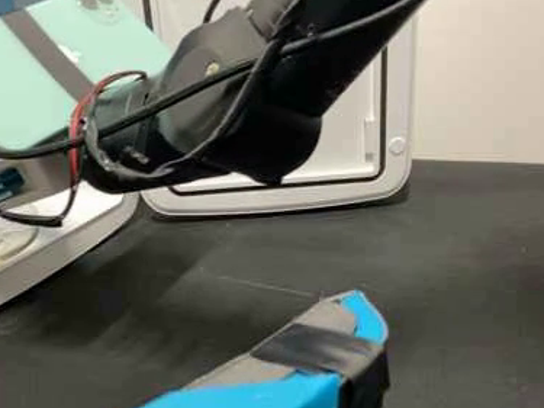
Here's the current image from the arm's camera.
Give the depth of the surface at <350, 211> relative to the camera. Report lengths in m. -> It's roughly 0.64 m from the lens.
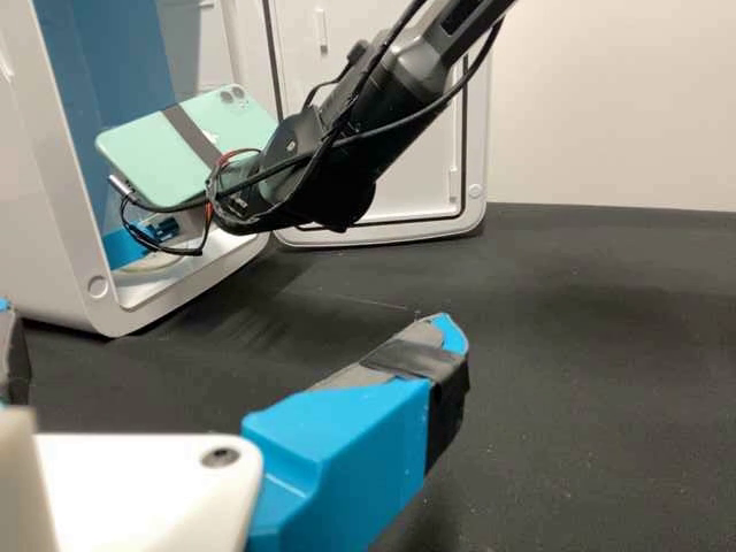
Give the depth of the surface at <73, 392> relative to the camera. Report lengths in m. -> It's roughly 0.39 m from the lens.
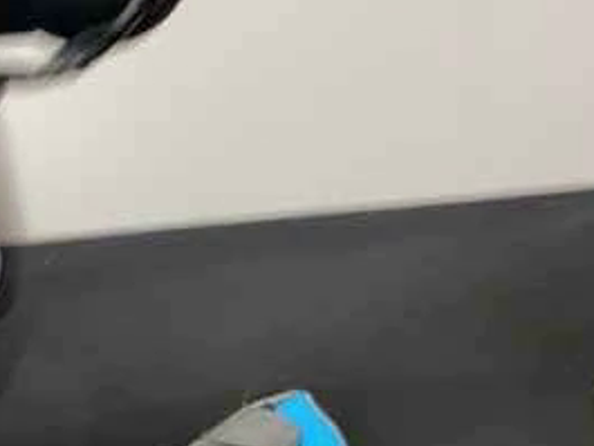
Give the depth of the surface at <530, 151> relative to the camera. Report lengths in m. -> It's roughly 0.73 m from the lens.
